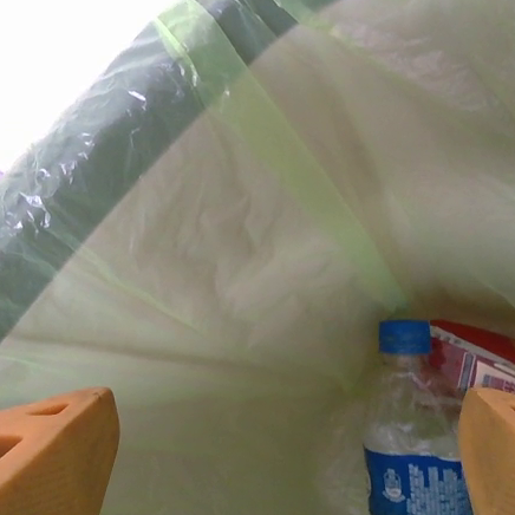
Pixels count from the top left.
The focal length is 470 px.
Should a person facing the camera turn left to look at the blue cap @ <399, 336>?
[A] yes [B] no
A

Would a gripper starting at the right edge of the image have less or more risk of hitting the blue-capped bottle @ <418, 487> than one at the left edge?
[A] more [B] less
A

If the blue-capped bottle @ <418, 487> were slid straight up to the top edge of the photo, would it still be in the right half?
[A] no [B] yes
B

